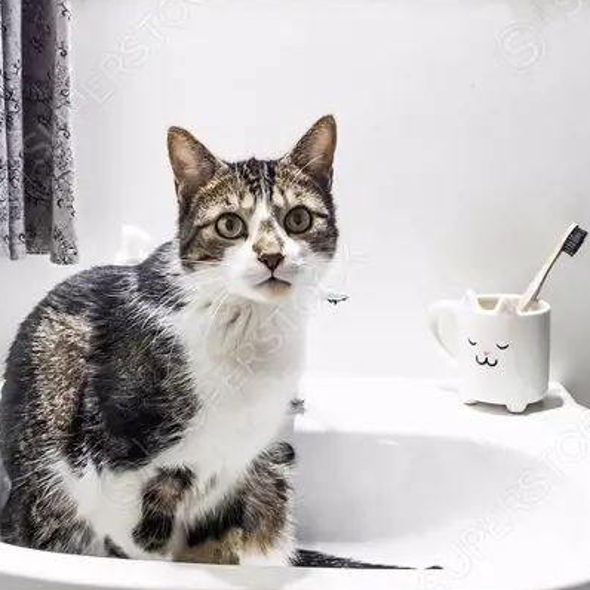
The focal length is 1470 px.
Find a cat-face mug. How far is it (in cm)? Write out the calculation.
Position in the image: (494, 349)
Opposite edges: (449, 301), (541, 398)
Size in pixels = √((541 − 449)² + (398 − 301)²) = 134 px
Physical size ≈ 11.7 cm
Depth = focal length × physical size ÷ size in pixels = 1470 × 11.7 ÷ 134 = 128.4 cm
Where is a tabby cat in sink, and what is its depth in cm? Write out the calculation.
Position in the image: (175, 374)
Opposite edges: (85, 553), (331, 116)
Size in pixels = √((331 − 85)² + (553 − 116)²) = 501 px
Physical size ≈ 38.5 cm
Depth = focal length × physical size ÷ size in pixels = 1470 × 38.5 ÷ 501 = 113.0 cm
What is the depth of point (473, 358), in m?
1.295
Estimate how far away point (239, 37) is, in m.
1.402
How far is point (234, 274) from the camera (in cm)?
111.4
